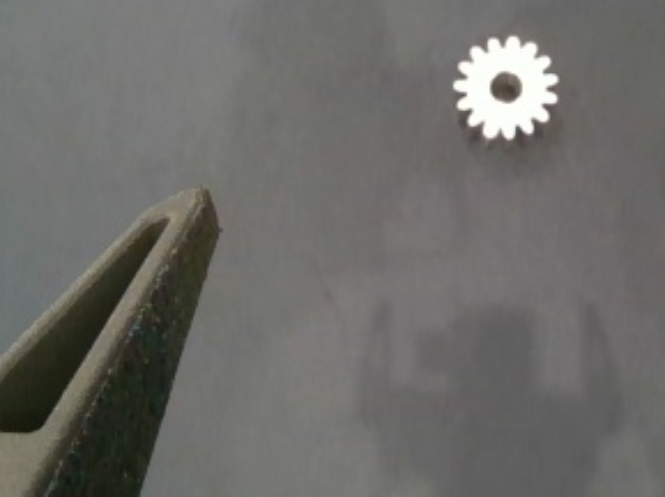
Prompt: need width of the silver gear at [507, 83]
Use cm.
Response: 5.0 centimeters

